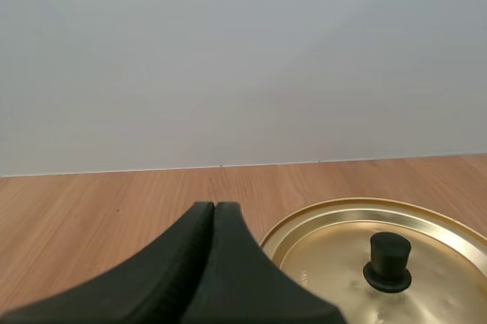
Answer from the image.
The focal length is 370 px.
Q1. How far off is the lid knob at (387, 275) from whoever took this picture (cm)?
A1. 20.4 cm

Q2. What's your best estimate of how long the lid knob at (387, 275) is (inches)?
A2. 1.3 in

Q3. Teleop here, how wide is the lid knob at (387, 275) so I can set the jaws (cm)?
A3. 2.1 cm

